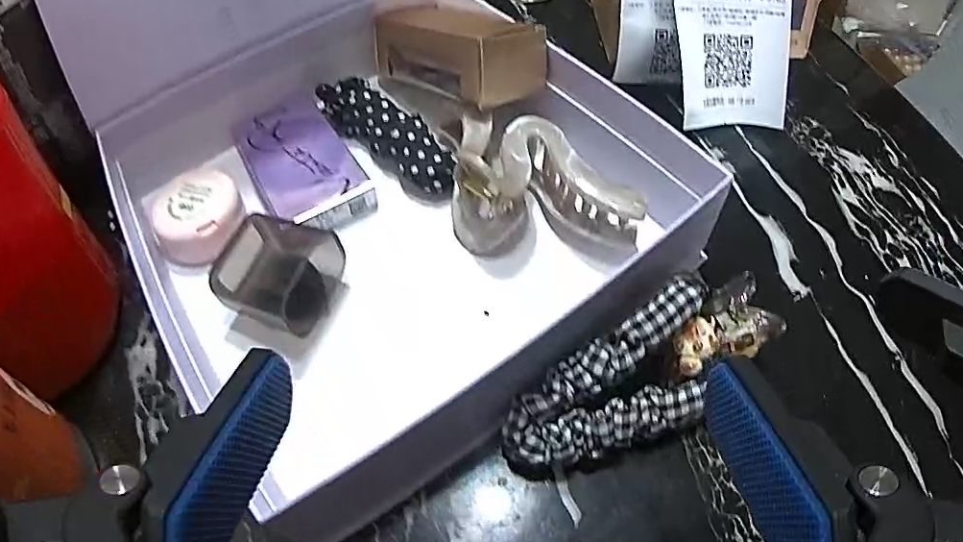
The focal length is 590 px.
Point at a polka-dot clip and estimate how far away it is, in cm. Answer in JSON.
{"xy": [391, 137], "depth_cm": 30.0}
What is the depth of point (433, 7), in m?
0.34
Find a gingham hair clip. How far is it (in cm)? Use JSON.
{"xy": [612, 392], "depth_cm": 21.0}
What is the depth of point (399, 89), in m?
0.35
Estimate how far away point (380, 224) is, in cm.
28.5
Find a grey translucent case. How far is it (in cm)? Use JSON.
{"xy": [280, 277], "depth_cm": 22.3}
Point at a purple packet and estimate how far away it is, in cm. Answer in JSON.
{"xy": [304, 161], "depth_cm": 29.1}
